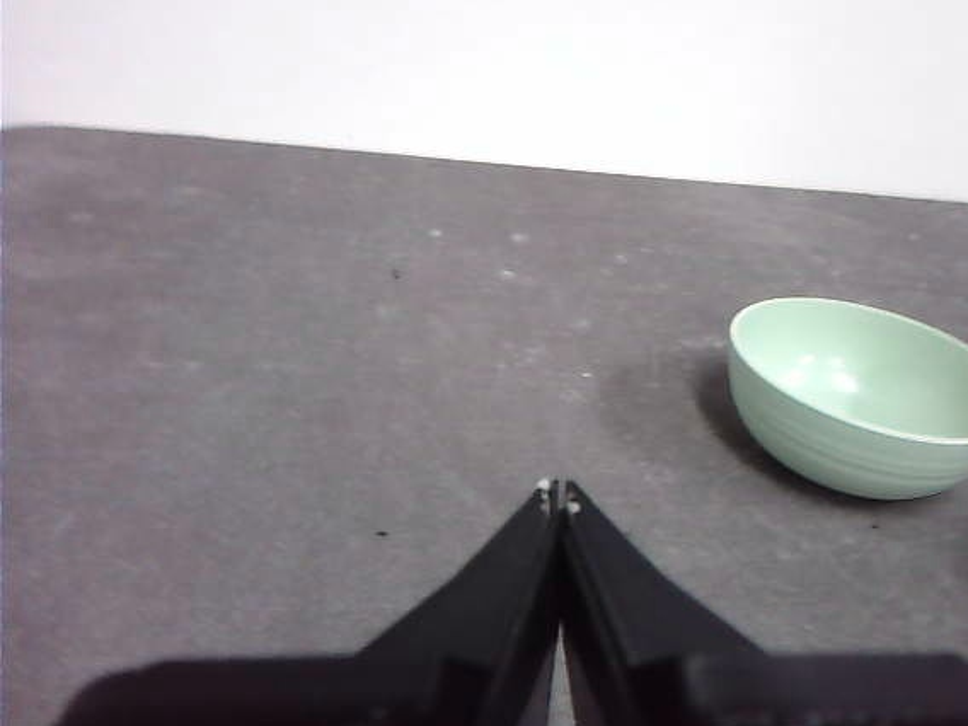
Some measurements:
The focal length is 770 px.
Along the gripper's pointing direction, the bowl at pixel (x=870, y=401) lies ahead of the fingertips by 27.4 cm.
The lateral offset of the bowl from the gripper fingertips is 17.1 cm right.
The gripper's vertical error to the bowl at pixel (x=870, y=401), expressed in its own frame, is 10.2 cm down.
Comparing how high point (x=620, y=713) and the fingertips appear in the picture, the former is lower.
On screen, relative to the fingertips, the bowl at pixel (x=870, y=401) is higher.
